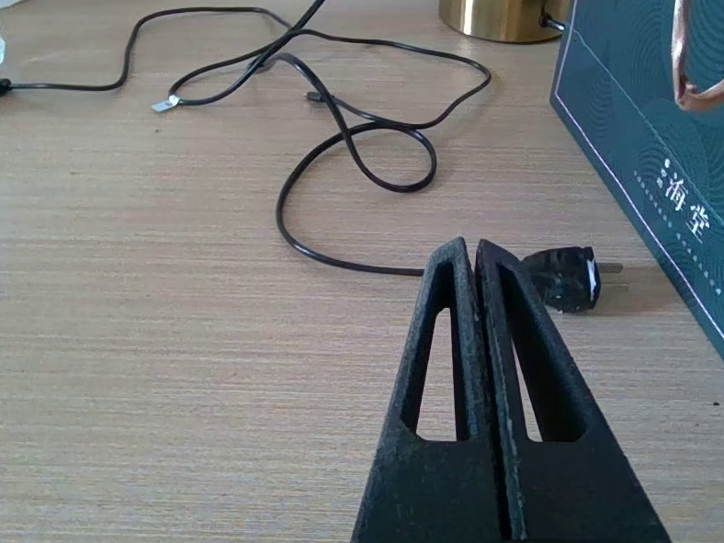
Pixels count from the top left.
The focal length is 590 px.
- What depth would a depth sensor at the camera report for the black power plug at (568, 278) in millimetres?
- 261 mm
- Give the depth of the surface at (619, 413) relative to the camera. Answer in millimetres.
- 233 mm
- Find the distance between the surface at (632, 203) and the camera. Answer in millimetres.
- 301 mm
- What is the distance between the camera and the surface at (575, 235) in millimetres?
- 305 mm
- Would you say the surface at (157, 453) sits under 600 mm away from the camera? Write 1 for yes and 0 for no.
- 1
- Who is nearer to the camera, the surface at (322, 351) or the surface at (377, 174)?
- the surface at (322, 351)
- Is the surface at (141, 323) less than 600 mm away from where the picture was taken? Write 1 for yes and 0 for no.
- 1
- Taking depth into account, what's the distance between the black power plug at (568, 278) and the surface at (322, 351) in millimetres?
- 114 mm
